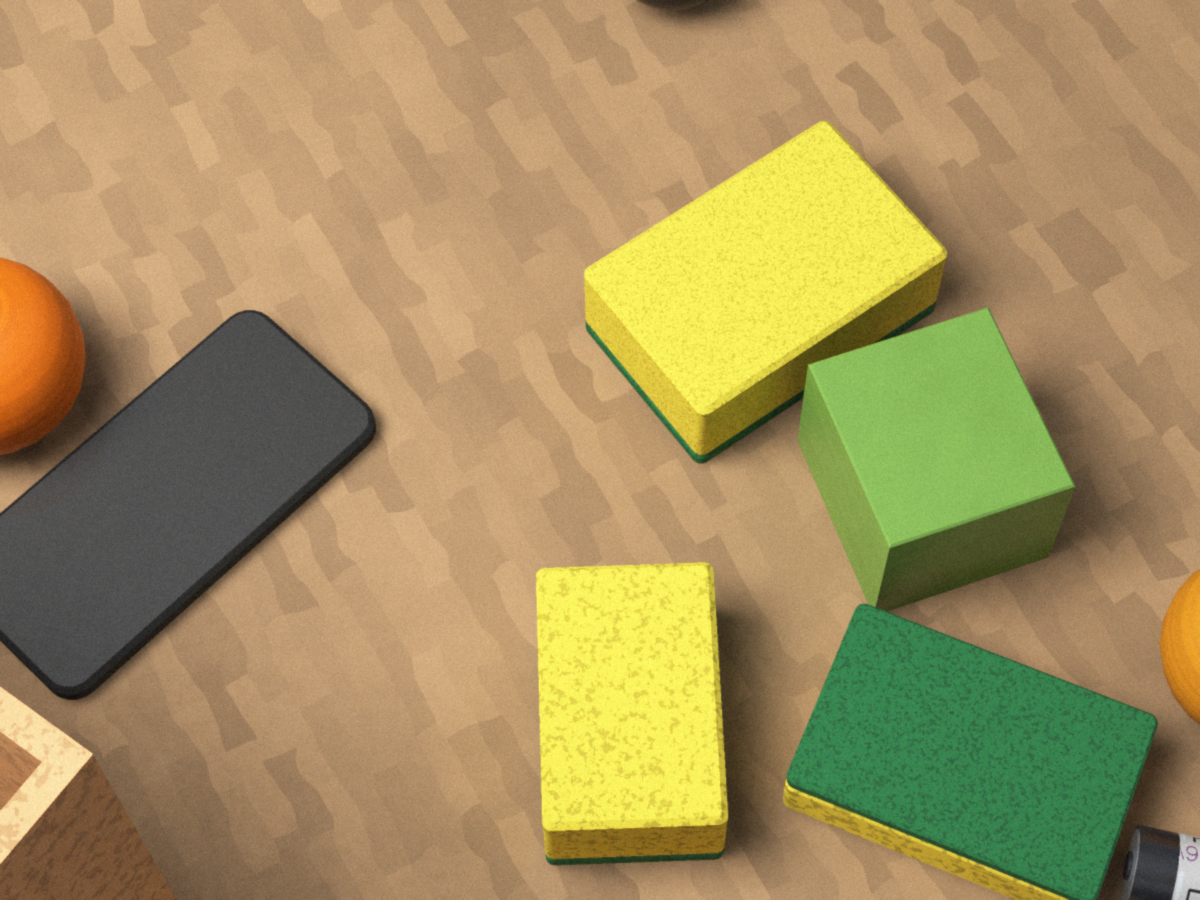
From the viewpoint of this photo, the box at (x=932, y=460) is 78.3 centimeters away.
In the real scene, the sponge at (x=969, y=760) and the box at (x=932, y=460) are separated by 9.4 centimeters, point to point.
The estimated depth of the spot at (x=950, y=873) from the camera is 78.2 centimeters.
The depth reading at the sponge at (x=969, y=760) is 77.1 centimeters.
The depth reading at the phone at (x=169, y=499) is 83.3 centimeters.
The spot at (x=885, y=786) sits 76.8 centimeters from the camera.
